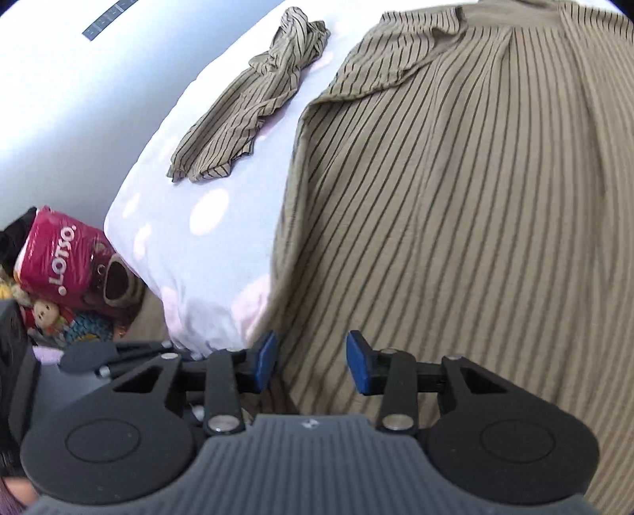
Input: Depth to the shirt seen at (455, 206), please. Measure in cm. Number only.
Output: 18.9
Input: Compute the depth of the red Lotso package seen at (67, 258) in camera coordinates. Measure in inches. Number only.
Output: 35.0
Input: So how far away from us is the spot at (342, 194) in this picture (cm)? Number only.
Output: 25.0
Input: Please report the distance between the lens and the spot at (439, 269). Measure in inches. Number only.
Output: 7.1
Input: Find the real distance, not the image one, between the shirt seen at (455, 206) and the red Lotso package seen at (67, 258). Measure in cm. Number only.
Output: 131.8
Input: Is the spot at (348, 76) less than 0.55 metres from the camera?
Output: Yes
